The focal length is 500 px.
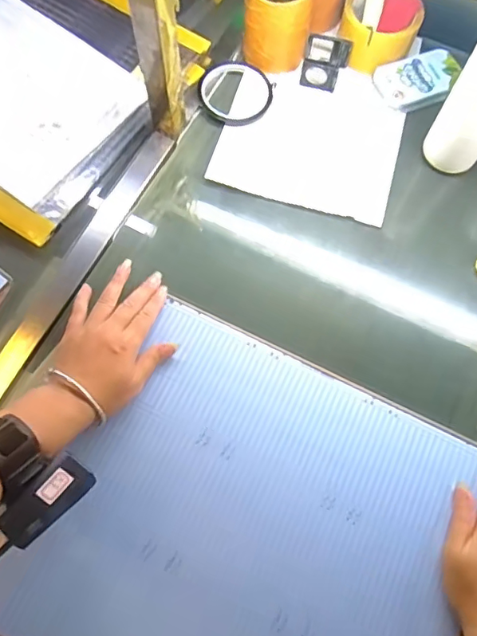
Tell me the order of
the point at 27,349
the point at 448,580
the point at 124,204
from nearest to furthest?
the point at 448,580, the point at 27,349, the point at 124,204

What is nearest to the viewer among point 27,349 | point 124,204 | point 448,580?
point 448,580

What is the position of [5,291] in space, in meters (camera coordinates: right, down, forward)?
(-0.248, -0.028, 0.528)

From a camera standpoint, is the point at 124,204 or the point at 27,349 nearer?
the point at 27,349

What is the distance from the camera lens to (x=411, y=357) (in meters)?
0.519

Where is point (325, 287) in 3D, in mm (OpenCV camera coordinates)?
(95, -34, 547)

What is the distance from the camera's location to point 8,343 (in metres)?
0.521

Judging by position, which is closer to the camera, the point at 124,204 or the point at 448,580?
the point at 448,580

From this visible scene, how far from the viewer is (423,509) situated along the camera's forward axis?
1.558 ft

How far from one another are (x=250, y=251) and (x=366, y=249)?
0.428ft

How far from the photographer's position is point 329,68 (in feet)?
1.975

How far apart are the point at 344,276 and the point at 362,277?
0.020 meters

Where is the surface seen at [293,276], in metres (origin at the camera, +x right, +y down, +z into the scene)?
(0.061, -0.046, 0.551)

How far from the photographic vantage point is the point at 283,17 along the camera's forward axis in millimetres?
569

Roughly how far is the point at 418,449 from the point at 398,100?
411 millimetres

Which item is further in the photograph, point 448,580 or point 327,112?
point 327,112

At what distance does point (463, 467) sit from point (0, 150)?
0.671 m

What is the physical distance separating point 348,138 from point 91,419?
441 mm

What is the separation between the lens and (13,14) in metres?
0.640

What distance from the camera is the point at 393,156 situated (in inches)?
23.39

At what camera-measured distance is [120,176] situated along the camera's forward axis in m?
0.580

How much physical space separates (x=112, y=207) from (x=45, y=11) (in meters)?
0.288

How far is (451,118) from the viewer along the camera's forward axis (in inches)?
21.03
